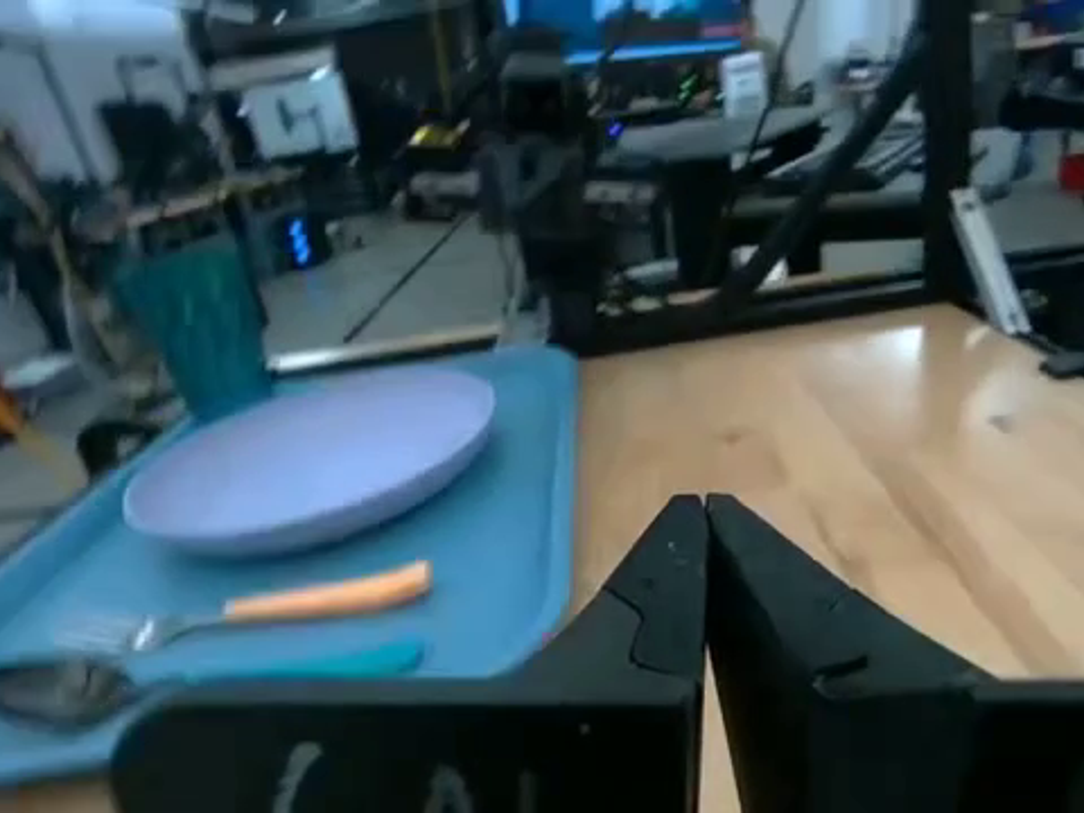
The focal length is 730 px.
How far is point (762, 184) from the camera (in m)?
0.96
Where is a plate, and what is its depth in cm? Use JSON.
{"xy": [303, 470], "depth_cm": 54.9}
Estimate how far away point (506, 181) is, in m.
0.49
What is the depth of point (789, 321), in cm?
71.5
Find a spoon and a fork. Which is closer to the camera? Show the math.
Spoon: pixel (57, 696), depth ≈ 32.8 cm
Fork: pixel (123, 635), depth ≈ 39.5 cm
Comparison: 32.8 < 39.5
Closer to the camera: spoon
